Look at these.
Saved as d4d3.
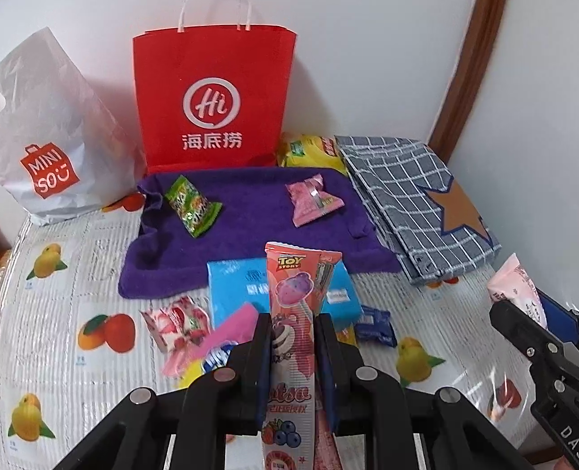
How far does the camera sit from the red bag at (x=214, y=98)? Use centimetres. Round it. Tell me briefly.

About 36 centimetres from the camera.

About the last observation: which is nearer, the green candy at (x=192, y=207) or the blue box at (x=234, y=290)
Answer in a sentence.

The blue box sits closer.

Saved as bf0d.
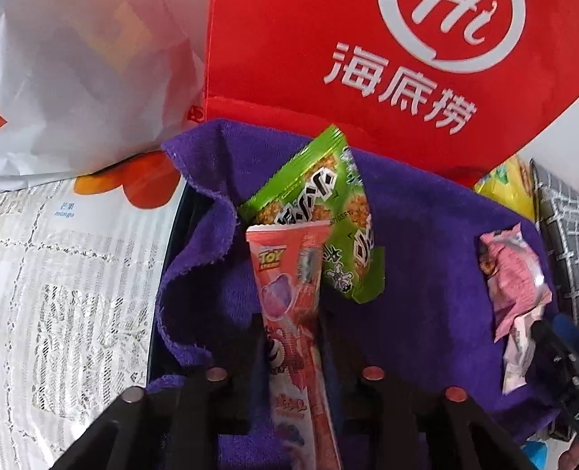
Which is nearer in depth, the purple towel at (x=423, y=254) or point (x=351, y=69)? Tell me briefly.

Point (x=351, y=69), I think.

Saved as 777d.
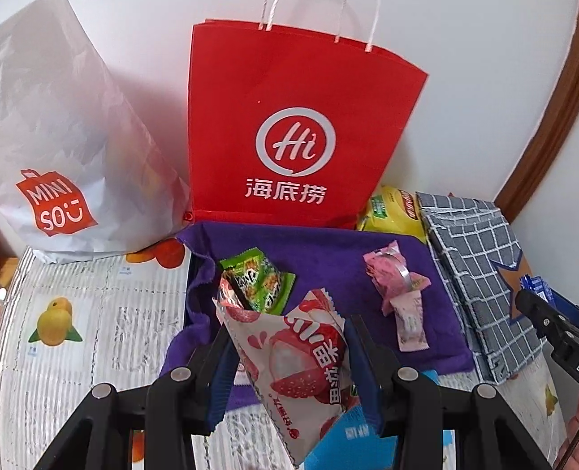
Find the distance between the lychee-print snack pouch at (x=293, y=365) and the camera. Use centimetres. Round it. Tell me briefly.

9 centimetres, roughly.

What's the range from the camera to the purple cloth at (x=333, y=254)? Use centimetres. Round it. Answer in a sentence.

It's 38 centimetres away.

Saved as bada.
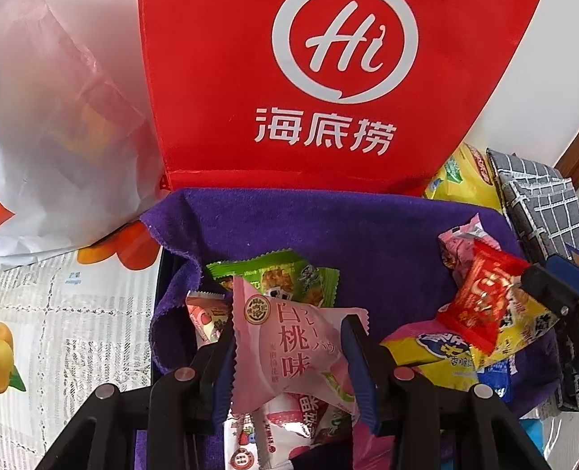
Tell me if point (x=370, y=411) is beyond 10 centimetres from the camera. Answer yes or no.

No

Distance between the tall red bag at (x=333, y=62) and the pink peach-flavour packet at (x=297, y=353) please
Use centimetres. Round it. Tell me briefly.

Around 15 centimetres.

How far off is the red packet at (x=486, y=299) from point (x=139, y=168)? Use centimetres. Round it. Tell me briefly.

Roughly 28 centimetres in a straight line.

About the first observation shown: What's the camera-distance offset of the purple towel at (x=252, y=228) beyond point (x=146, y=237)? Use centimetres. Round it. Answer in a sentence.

The gap is 8 centimetres.

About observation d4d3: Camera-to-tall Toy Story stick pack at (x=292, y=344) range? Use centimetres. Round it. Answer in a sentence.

I'd say 10 centimetres.

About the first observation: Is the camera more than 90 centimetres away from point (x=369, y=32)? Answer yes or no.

No

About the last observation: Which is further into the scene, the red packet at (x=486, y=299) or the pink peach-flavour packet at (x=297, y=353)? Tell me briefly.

Looks like the red packet.

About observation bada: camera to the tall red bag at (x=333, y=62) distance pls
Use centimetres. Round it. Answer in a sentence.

That's 13 centimetres.

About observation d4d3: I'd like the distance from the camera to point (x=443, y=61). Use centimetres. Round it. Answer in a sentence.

It's about 50 centimetres away.

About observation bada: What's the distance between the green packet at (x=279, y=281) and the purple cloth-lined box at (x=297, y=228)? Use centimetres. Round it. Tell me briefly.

Roughly 9 centimetres.

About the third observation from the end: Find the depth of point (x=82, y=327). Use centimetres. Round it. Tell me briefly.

Roughly 11 centimetres from the viewpoint.

